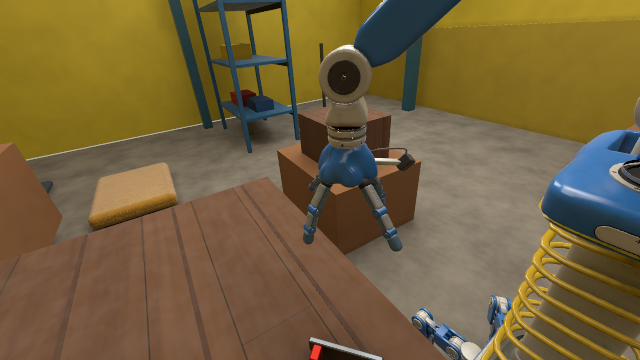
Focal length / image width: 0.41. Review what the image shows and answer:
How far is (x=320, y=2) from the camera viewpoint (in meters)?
4.519

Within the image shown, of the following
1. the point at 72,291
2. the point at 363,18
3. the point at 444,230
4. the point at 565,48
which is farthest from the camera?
the point at 363,18

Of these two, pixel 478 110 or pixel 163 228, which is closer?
pixel 163 228

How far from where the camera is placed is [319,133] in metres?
1.605

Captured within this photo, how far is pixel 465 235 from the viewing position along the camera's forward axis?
173.0 centimetres

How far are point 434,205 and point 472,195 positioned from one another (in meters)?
0.347

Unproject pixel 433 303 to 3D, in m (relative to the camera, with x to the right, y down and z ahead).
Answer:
(0.555, 0.604, 1.330)

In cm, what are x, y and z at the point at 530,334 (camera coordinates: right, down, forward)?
(58.8, 43.2, 76.0)

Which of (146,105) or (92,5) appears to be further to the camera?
(146,105)

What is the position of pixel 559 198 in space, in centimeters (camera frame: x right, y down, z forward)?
(35.4, 2.7, 40.3)

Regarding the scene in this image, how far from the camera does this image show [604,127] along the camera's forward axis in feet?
8.620

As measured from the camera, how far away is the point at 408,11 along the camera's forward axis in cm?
31.0

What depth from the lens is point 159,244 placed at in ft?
2.343

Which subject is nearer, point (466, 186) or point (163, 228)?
point (163, 228)

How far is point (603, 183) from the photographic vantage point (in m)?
0.396

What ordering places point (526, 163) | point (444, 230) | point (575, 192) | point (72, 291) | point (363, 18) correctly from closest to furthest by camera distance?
point (575, 192) → point (72, 291) → point (444, 230) → point (526, 163) → point (363, 18)

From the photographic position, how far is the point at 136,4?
11.010ft

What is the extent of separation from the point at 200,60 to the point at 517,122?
428.5 centimetres

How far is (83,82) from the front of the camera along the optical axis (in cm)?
338.1

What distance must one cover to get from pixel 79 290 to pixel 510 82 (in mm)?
4037

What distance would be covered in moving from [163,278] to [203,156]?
273.6 cm

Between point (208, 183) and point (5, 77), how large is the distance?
2.768 meters

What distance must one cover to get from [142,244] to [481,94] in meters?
3.997
